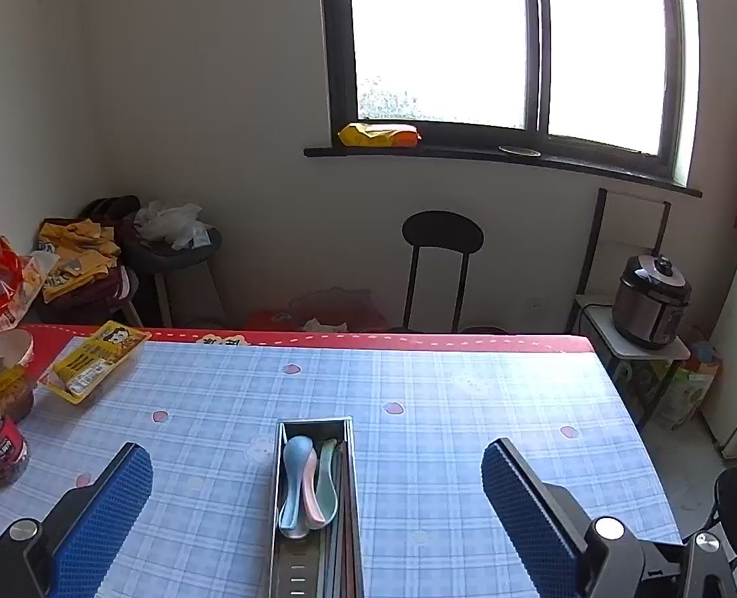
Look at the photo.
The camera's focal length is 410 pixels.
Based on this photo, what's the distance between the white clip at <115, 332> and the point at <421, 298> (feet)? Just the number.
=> Not in the image.
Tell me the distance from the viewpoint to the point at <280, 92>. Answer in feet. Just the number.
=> 3.8
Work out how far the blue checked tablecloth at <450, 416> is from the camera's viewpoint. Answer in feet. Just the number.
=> 1.9
